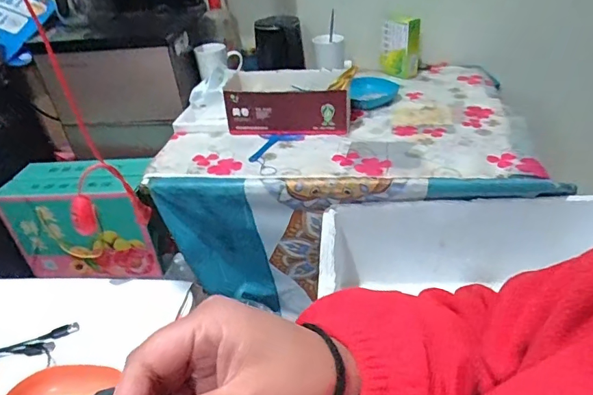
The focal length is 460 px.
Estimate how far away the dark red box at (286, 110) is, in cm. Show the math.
Edges: (225, 112), (350, 112)
Physical span ≈ 26.5 cm
Apparent span = 350 - 225 = 125 px
Depth = focal length * physical span / apparent span = 460 * 26.5 / 125 = 97.5 cm
